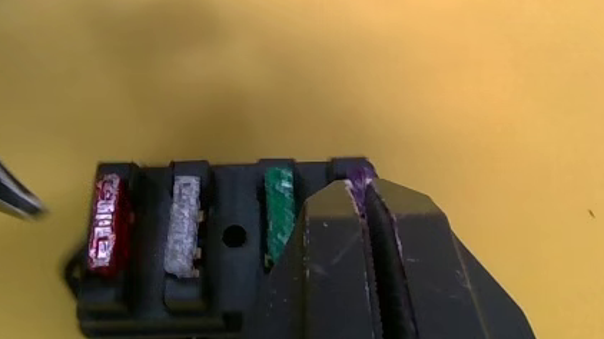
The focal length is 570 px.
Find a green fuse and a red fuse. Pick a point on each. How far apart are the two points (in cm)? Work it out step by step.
Green fuse: at (279, 180), depth ≈ 13.0 cm
Red fuse: at (108, 242), depth ≈ 11.9 cm
Gap in the image plane ≈ 3.8 cm
Depth gap = 13.0 - 11.9 = 1.1 cm
Straight-line distance = √(gap in the image plane² + depth gap²) = √(3.8² + 1.1²) = 4.0 cm
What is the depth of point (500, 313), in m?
0.07
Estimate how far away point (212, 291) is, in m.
0.12
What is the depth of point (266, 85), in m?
0.15
